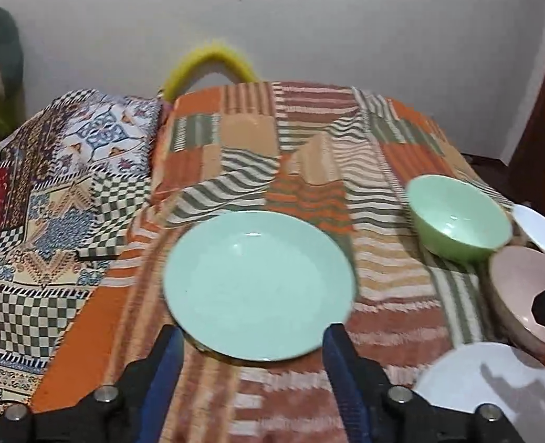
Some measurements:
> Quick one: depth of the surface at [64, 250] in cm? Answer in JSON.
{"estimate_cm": 40.3}
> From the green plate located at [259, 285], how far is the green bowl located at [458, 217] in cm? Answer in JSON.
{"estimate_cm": 28.3}
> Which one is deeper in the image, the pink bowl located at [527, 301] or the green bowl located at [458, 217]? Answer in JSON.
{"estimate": "green bowl"}
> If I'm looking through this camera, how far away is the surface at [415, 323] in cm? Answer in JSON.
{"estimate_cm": 27.3}
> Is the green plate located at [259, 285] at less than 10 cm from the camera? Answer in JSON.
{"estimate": false}
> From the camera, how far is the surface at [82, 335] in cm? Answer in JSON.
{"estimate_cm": 26.5}
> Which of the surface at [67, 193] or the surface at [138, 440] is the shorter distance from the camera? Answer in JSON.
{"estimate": "surface at [138, 440]"}
